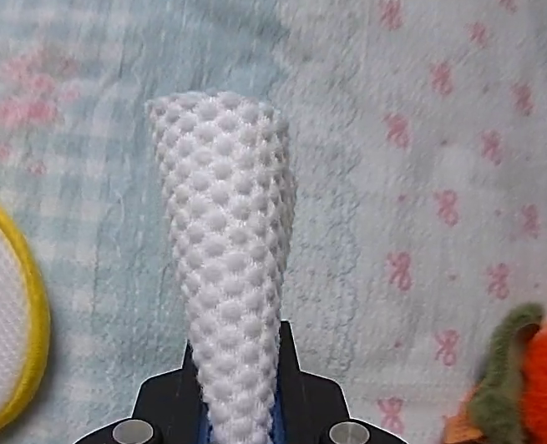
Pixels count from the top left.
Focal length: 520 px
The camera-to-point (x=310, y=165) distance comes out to 211 mm.
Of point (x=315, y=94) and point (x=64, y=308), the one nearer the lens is point (x=64, y=308).
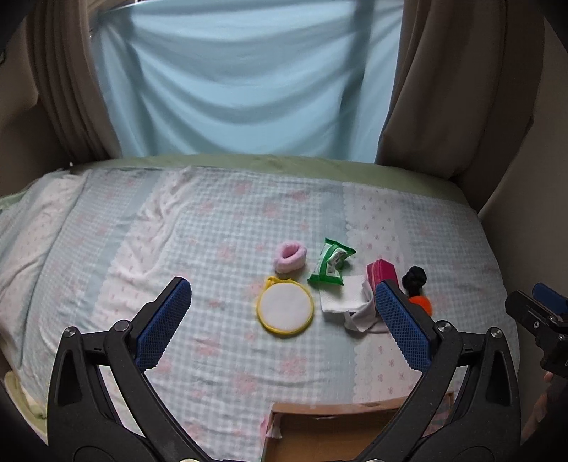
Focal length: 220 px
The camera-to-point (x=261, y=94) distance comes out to 740 mm.
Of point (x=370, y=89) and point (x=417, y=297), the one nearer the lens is point (x=417, y=297).
